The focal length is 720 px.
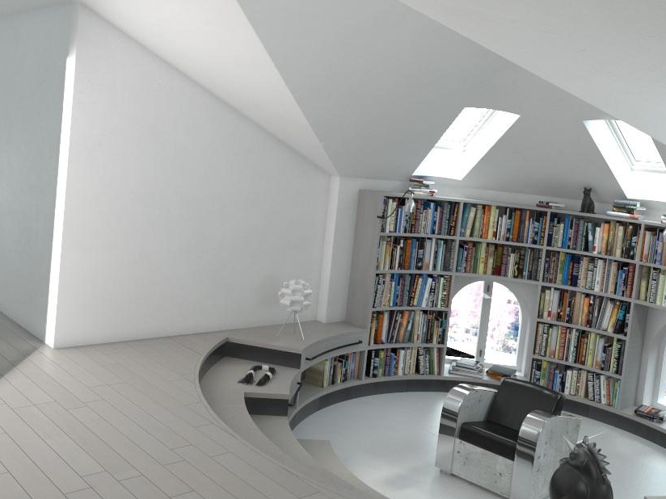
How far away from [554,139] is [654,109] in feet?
11.3

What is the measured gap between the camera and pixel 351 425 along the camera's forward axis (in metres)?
6.48

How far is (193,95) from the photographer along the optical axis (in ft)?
19.6

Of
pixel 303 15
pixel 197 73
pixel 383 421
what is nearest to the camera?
pixel 303 15

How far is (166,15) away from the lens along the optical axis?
479cm

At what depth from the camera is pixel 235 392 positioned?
18.2 ft

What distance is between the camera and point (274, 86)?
5.28m

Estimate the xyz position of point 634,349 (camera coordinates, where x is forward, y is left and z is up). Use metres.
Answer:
(7.05, -2.99, -0.99)

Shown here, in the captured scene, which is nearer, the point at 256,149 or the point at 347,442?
the point at 347,442

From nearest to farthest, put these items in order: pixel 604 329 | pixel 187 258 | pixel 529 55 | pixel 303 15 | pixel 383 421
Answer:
pixel 529 55 → pixel 303 15 → pixel 187 258 → pixel 383 421 → pixel 604 329

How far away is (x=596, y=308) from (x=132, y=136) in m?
4.76

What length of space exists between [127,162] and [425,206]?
10.3 ft

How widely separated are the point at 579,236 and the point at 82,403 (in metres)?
4.97

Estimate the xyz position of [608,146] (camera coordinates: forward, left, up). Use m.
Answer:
(6.69, -2.63, 0.98)

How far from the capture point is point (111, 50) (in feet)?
17.9

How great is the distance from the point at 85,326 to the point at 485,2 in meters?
4.10

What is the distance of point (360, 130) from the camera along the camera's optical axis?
617cm

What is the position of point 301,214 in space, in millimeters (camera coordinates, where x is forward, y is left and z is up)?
(6958, 308, 342)

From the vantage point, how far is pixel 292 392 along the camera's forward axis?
239 inches

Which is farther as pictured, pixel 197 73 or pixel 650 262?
pixel 650 262

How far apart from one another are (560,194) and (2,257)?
5479mm

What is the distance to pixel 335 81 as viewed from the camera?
5276 millimetres

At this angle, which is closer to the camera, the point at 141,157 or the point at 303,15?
the point at 303,15
